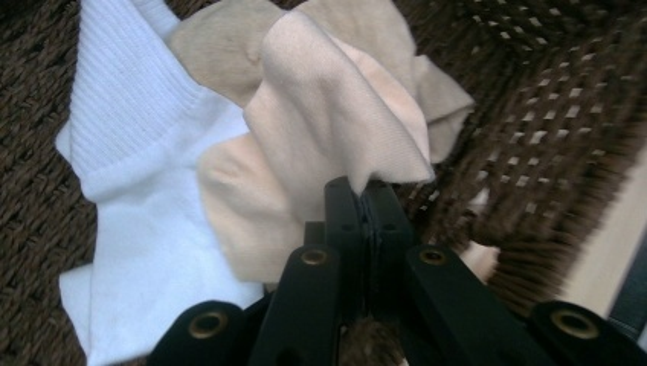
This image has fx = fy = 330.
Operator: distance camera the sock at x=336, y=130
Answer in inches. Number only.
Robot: 4.4
